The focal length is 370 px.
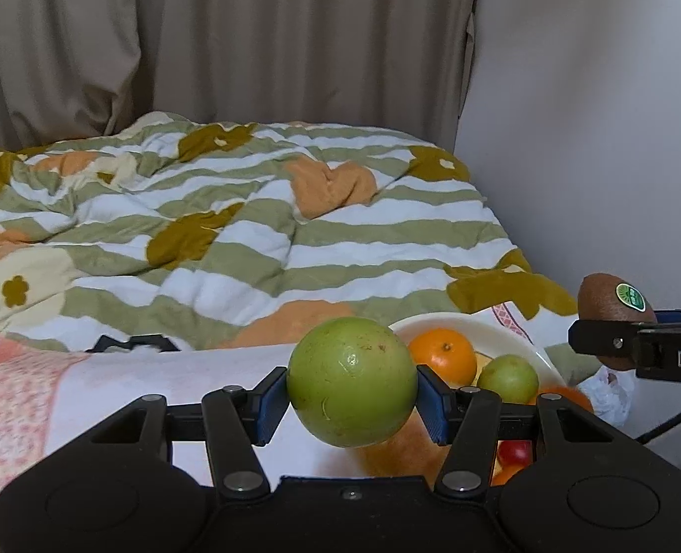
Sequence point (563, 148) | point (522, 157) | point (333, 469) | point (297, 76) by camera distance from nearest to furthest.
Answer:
point (333, 469)
point (563, 148)
point (522, 157)
point (297, 76)

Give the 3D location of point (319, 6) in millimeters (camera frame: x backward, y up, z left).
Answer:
(-961, 872, 75)

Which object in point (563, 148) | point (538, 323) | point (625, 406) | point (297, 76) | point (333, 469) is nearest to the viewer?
point (333, 469)

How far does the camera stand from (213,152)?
947 millimetres

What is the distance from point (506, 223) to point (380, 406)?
1.043 meters

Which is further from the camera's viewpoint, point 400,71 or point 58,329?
point 400,71

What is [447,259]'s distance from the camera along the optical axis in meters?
0.708

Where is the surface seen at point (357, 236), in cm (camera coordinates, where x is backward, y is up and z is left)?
(-75.5, 8.2, -3.5)

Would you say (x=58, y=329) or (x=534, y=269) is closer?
(x=58, y=329)

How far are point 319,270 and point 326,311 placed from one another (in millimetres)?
144

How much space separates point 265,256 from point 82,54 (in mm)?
966

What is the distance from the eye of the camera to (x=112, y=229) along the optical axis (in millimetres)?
669

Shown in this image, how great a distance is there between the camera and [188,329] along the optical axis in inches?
19.95

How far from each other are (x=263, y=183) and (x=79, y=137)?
0.827m

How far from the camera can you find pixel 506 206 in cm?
101.2

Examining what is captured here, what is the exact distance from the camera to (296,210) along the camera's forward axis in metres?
0.749

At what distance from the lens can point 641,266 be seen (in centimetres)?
56.4

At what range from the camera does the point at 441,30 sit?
3.441ft

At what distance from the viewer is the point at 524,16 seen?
29.29 inches

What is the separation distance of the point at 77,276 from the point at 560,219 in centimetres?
107.6

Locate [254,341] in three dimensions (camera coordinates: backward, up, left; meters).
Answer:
(-0.501, -0.090, 0.120)

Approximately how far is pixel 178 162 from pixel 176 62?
1.421 ft
